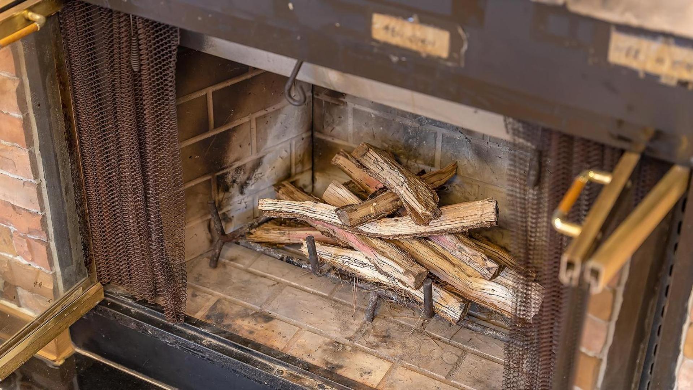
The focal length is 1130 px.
Q: What is the length of the log with bark at (391, 225) at its widest or tallest, whichever is longer, in cm? Round it.
A: Around 38 cm
Q: i need the depth for the log with bark at (391, 225)
Give it in cm. Round it.
A: Around 180 cm
